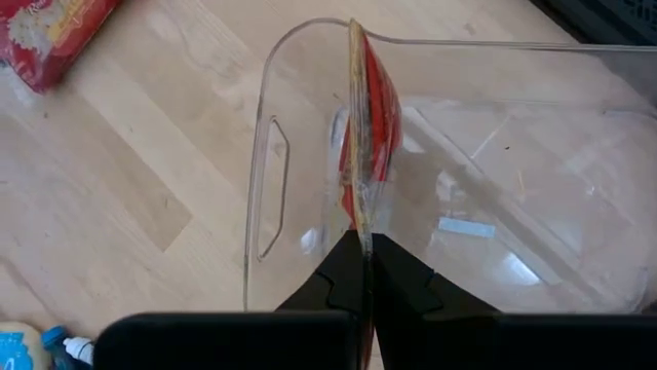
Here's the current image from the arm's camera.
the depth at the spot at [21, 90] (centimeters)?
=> I'd say 33.5 centimeters.
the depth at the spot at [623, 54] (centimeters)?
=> I'd say 21.1 centimeters.
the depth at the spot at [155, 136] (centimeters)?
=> I'd say 30.1 centimeters.
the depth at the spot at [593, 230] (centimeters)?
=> I'd say 22.6 centimeters.
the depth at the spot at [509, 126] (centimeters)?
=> I'd say 23.5 centimeters.
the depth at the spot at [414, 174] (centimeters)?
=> I'd say 25.0 centimeters.
